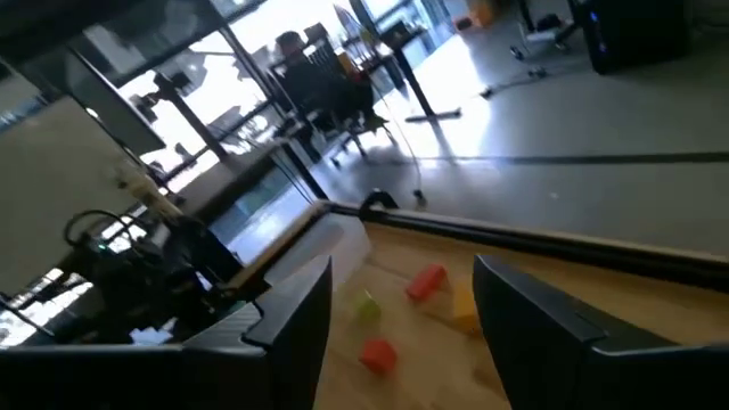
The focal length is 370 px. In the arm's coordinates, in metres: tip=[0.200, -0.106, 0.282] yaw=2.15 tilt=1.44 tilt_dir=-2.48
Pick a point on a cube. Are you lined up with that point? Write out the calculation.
Cube: pixel (378, 357)
Spot straight below the gripper: below the picture
Error right in the picture: about -0.163 m
Error up in the picture: about 0.222 m
Picture right, in the arm's axes = (cos(yaw), sin(yaw)) = (cos(2.15), sin(2.15)) = (-0.547, 0.837)
Picture up, in the arm's axes = (-sin(yaw), cos(yaw)) = (-0.837, -0.547)
Move = error right * picture right + error up * picture up = -0.163 * (-0.547, 0.837) + 0.222 * (-0.837, -0.547) = (-0.097, -0.258) m
Goal = tip + move = (0.200, -0.106) + (-0.097, -0.258) = (0.103, -0.364) m
Length of the move = sqrt((-0.097)^2 + (-0.258)^2) = 0.276 m
Lined up (within 0.02 m)? 0.276 >= 0.02, so no
